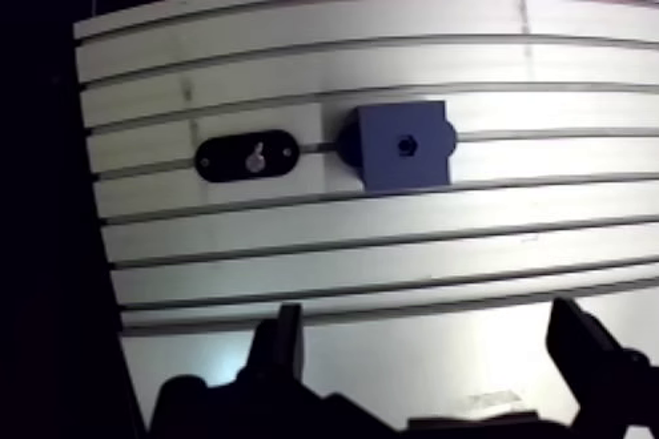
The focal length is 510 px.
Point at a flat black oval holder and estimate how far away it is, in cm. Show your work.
Location: (219, 161)
Endpoints: (193, 163), (300, 149)
Size in pixels = √((300 − 193)² + (163 − 149)²) = 108 px
Actual size ≈ 10.7 cm
Depth = focal length × actual size ÷ size in pixels = 510 × 10.7 ÷ 108 = 50.5 cm
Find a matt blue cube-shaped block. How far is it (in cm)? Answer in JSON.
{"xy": [405, 145], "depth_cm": 43.4}
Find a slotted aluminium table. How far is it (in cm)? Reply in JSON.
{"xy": [442, 253], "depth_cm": 52.4}
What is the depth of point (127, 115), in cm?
48.3
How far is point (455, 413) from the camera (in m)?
0.57
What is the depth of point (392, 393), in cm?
55.9
